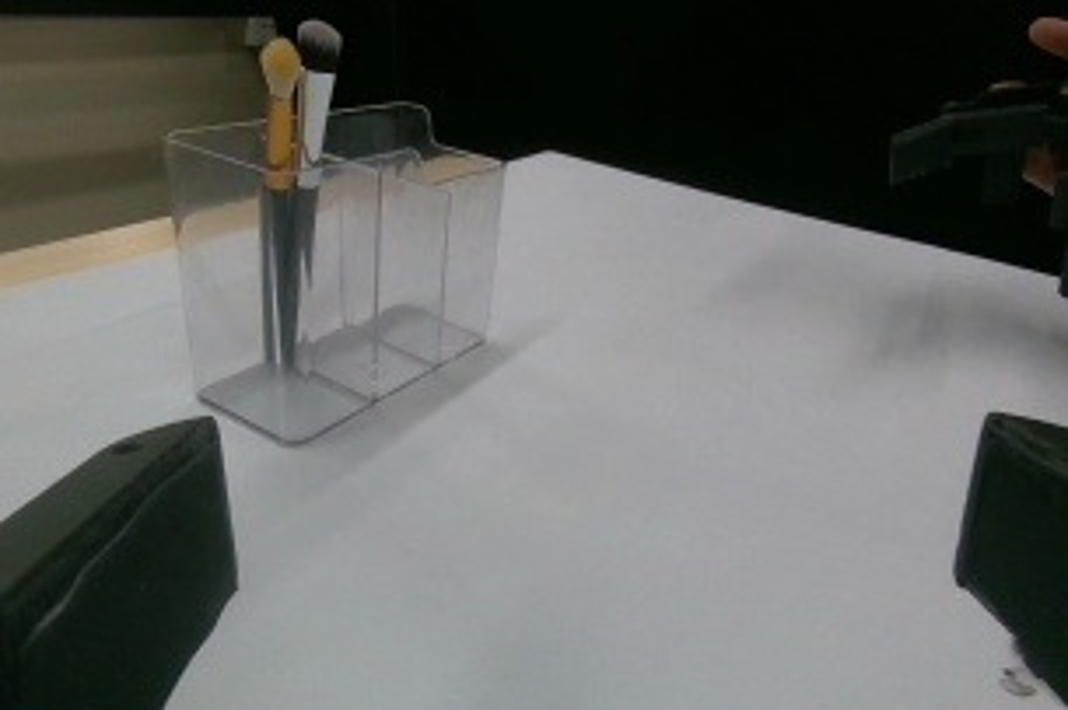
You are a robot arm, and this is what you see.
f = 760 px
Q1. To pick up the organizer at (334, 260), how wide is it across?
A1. Just about 13.1 centimeters.

